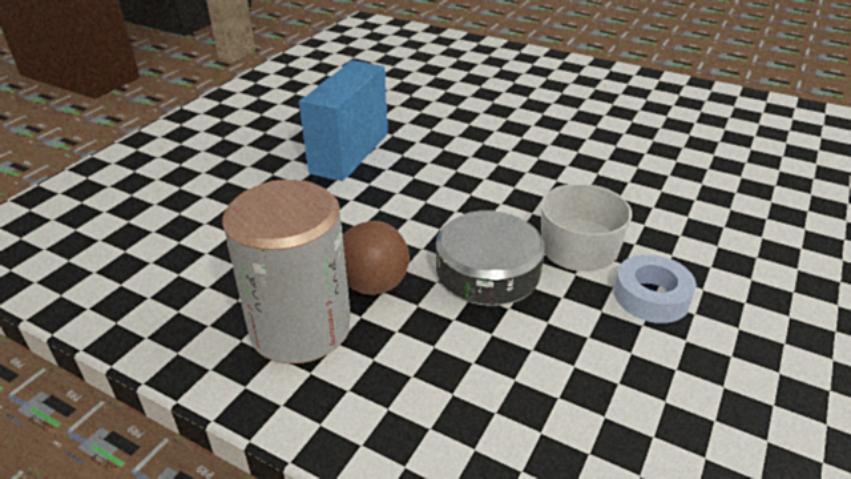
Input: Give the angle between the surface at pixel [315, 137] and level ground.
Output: 90 deg
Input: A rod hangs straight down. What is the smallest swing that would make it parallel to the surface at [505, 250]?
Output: 90 deg
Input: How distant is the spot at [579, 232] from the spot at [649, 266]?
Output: 7 centimeters
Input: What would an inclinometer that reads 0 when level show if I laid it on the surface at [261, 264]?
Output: 90 deg
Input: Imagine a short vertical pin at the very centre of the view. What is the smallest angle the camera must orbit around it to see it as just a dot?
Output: 52 deg
